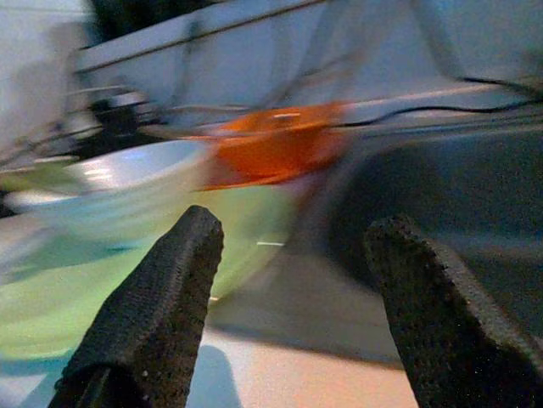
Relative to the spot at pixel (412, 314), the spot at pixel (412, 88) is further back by 41.2cm.
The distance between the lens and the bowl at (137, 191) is 23.8cm.
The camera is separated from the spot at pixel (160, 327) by 6.1cm.
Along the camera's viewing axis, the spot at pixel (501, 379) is 5.7cm out.
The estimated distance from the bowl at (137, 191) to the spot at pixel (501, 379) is 22.7cm.
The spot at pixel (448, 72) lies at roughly 46.1cm from the camera.
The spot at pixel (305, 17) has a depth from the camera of 49.7cm.
